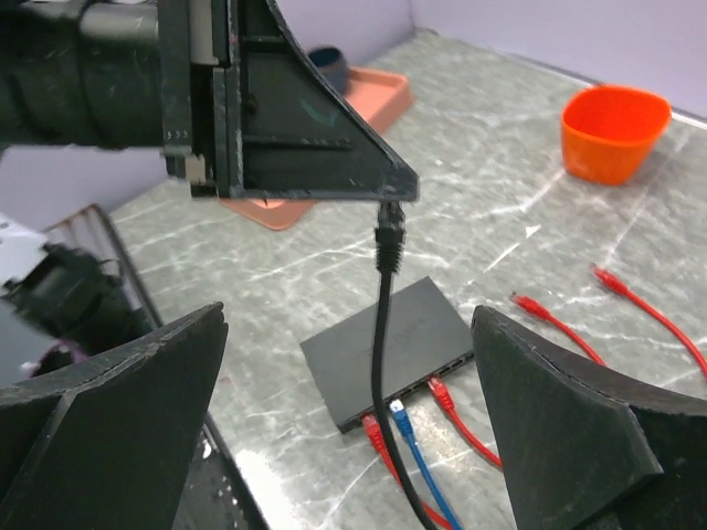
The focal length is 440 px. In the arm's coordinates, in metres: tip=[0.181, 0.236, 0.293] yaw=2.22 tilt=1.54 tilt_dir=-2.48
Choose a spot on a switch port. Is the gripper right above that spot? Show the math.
Switch port: at (417, 388)
Going straight down, the gripper lands at: (427, 488)
Error right in the image: about -0.003 m
Error up in the image: about 0.087 m
Image right, in the arm's axes = (cos(yaw), sin(yaw)) = (cos(2.22), sin(2.22)) = (-0.605, 0.797)
Image up, in the arm's axes = (-sin(yaw), cos(yaw)) = (-0.797, -0.605)
Move = error right * image right + error up * image up = -0.003 * (-0.605, 0.797) + 0.087 * (-0.797, -0.605) = (-0.068, -0.055) m
New position = tip + move = (0.181, 0.236) + (-0.068, -0.055) = (0.113, 0.181) m
Length of the move = sqrt((-0.068)^2 + (-0.055)^2) = 0.087 m
Lined up (within 0.02 m)? 0.087 >= 0.02, so no
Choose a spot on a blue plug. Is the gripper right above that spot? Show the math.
Blue plug: at (398, 414)
Going straight down, the gripper lands at: (427, 488)
Error right in the image: about -0.020 m
Error up in the image: about 0.061 m
Image right, in the arm's axes = (cos(yaw), sin(yaw)) = (cos(2.22), sin(2.22)) = (-0.605, 0.797)
Image up, in the arm's axes = (-sin(yaw), cos(yaw)) = (-0.797, -0.605)
Move = error right * image right + error up * image up = -0.020 * (-0.605, 0.797) + 0.061 * (-0.797, -0.605) = (-0.037, -0.053) m
New position = tip + move = (0.181, 0.236) + (-0.037, -0.053) = (0.144, 0.183) m
Length of the move = sqrt((-0.037)^2 + (-0.053)^2) = 0.065 m
Lined up (within 0.02 m)? 0.065 >= 0.02, so no
